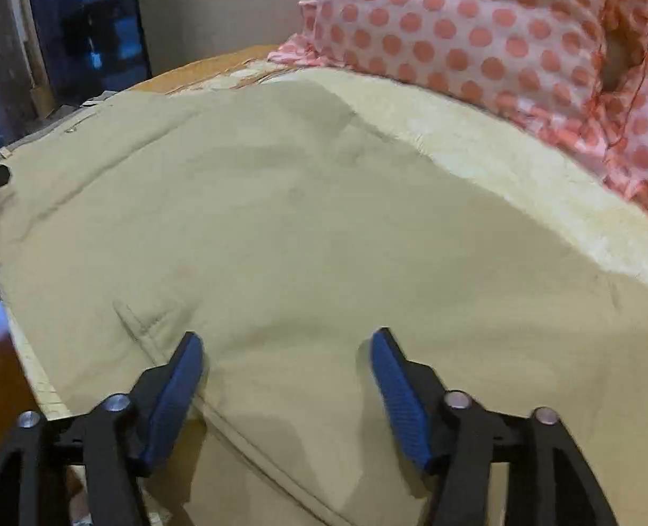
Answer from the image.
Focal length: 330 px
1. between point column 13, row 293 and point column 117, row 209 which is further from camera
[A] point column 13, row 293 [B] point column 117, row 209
B
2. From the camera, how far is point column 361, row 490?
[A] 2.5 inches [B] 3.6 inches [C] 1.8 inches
B
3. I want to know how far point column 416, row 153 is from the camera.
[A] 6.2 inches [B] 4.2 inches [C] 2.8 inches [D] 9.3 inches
D
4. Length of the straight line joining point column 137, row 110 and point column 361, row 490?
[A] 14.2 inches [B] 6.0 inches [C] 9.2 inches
A
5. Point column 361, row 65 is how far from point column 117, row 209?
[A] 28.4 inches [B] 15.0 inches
B
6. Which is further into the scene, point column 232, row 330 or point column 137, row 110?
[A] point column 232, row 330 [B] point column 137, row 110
B
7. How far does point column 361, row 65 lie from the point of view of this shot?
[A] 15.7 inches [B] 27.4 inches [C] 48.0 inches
A
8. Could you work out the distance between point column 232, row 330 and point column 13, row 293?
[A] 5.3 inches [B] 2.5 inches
A
